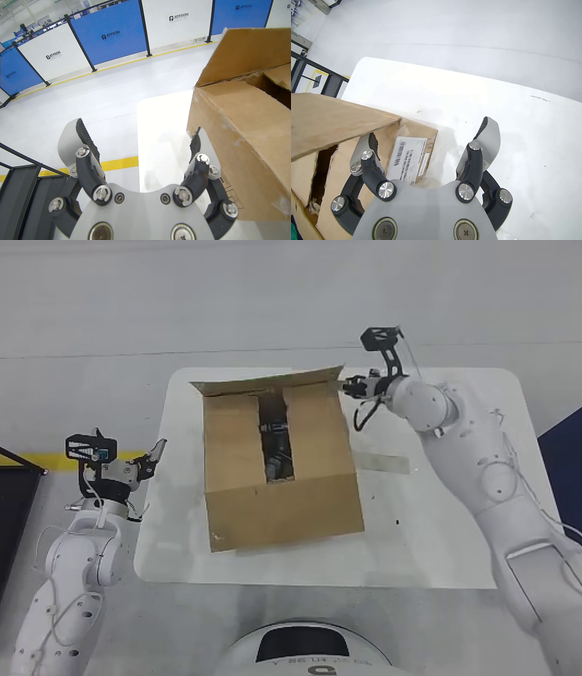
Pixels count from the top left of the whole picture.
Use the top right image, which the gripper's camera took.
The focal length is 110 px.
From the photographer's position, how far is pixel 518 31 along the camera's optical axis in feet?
2.776

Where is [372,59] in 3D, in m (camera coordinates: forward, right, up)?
(0.434, -0.226, 0.233)

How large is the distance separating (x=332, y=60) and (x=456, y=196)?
290.0 centimetres

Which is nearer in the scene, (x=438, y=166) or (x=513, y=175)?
(x=513, y=175)

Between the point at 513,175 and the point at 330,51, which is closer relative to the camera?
the point at 513,175

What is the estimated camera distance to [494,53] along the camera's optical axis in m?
0.895

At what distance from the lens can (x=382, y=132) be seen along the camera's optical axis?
5.24 inches

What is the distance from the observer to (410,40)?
4.388 ft

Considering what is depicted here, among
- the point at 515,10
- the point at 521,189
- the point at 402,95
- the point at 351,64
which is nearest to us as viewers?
the point at 521,189

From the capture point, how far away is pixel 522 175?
194 millimetres

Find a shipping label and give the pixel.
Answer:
(411, 159)

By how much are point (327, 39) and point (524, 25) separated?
363.8cm

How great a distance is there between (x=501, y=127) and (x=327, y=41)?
3640 mm

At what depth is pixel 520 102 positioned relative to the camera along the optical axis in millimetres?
218

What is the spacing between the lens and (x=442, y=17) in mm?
1205

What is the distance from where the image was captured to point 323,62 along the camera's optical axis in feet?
6.961

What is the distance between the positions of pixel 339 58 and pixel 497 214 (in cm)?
271.8

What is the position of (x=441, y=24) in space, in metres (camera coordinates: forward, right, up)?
(1.187, 0.144, 1.060)
